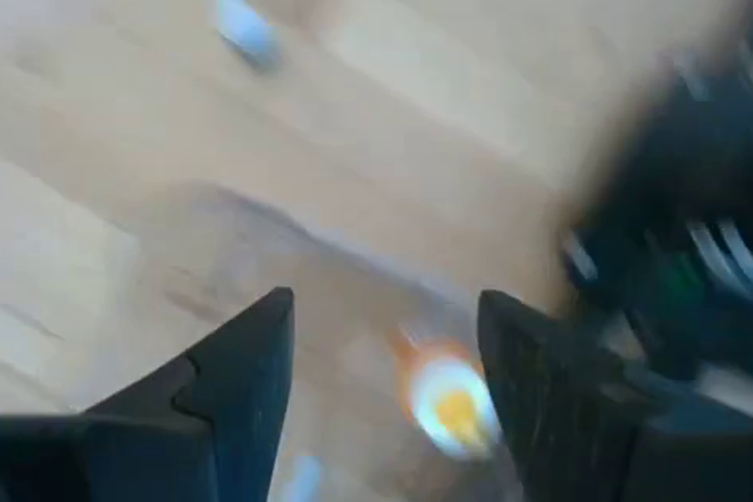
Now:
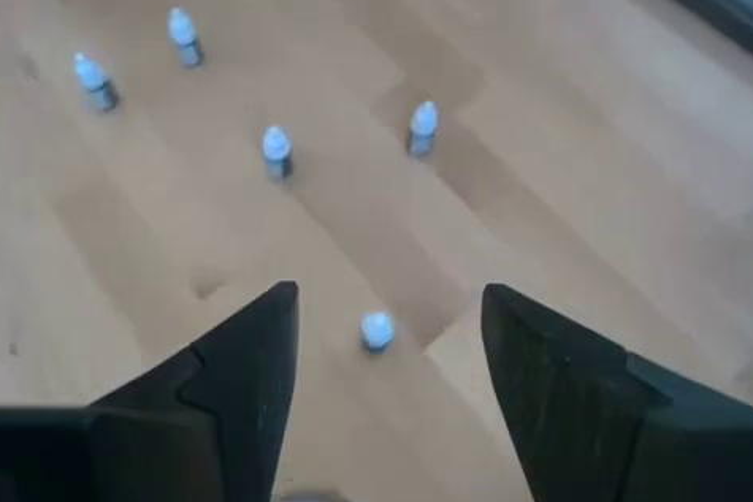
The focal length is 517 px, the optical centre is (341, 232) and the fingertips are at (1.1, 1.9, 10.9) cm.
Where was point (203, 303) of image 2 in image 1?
[31, 74]
